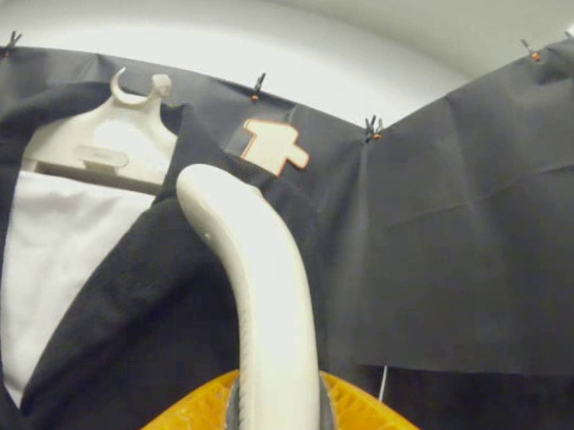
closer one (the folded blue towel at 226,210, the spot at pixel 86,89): No folded blue towel in this image
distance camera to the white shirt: 0.170 metres
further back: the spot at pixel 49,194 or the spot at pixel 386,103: The spot at pixel 386,103
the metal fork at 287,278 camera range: Can't see any metal fork
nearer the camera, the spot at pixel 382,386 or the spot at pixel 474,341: The spot at pixel 474,341
